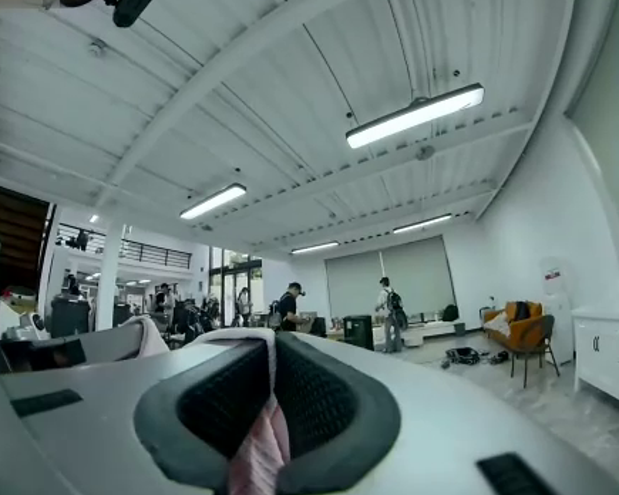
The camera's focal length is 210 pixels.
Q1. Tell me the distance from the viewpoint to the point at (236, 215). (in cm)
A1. 349.4 centimeters

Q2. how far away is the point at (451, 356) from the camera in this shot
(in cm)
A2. 322.9 centimeters

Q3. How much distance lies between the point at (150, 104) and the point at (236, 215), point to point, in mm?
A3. 2312 millimeters

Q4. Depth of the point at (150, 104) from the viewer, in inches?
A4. 50.5 inches

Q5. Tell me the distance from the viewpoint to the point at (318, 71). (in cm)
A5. 133.3 centimeters

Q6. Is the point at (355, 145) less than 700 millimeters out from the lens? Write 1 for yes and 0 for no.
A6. 0

